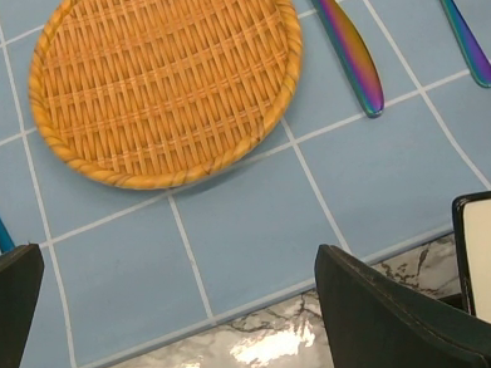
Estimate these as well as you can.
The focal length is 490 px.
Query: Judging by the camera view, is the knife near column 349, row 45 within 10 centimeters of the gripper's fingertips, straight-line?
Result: no
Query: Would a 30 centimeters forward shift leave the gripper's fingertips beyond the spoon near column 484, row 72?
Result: yes
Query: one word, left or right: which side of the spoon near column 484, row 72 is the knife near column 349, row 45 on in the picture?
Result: left
